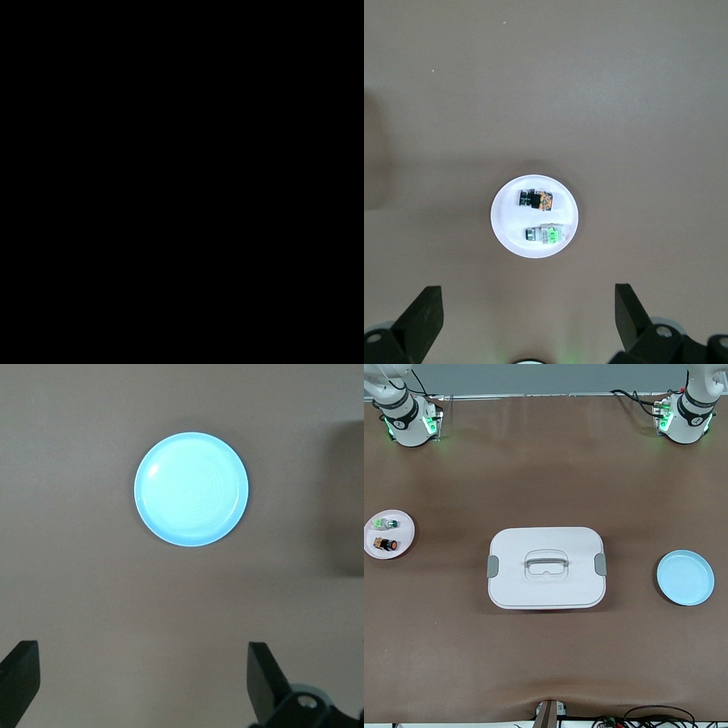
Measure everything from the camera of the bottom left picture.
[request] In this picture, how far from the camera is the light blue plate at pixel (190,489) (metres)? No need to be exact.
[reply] 0.59 m
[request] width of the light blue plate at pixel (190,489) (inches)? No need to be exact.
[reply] 7 in
